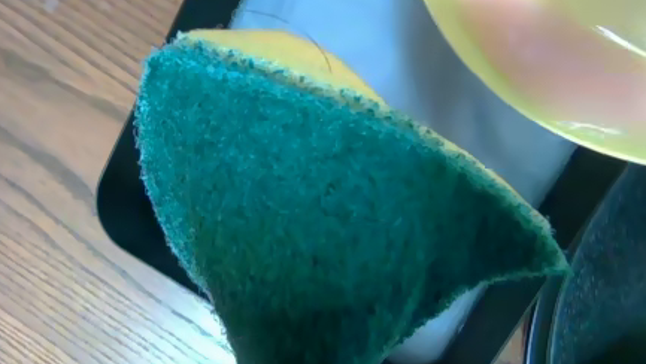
farther from camera: the green sponge seen at x=324, y=230 than the surface at x=20, y=249? Reply YES or NO.
=> NO
farther from camera: the surface at x=640, y=33 than the surface at x=103, y=79? Reply YES or NO.
=> NO
Please tell me the depth of the surface at x=148, y=257 as seen from the camera. Answer in a sentence.
=> The picture puts the surface at x=148, y=257 at a depth of 22.2 cm.
How far from the camera would you say the surface at x=342, y=30 is? Answer in a sentence.
=> The distance from the camera to the surface at x=342, y=30 is 23.4 cm.
Depth reading at the surface at x=111, y=194? Answer in a sentence.
=> The surface at x=111, y=194 sits 22.3 cm from the camera.
How far is the green sponge seen at x=324, y=230 away from the surface at x=20, y=249? Answer in a sentence.
=> Going straight from the green sponge seen at x=324, y=230 to the surface at x=20, y=249 covers 27.3 cm.
how far away is the surface at x=590, y=270 from the camera in this shot
Answer in a sentence.
=> The camera's distance to the surface at x=590, y=270 comes out to 22.6 cm.
If you stretched a string from the surface at x=640, y=33 straight to the surface at x=148, y=257, how long would it be? Answer in a sentence.
=> The straight-line distance between the surface at x=640, y=33 and the surface at x=148, y=257 is 23.8 cm.
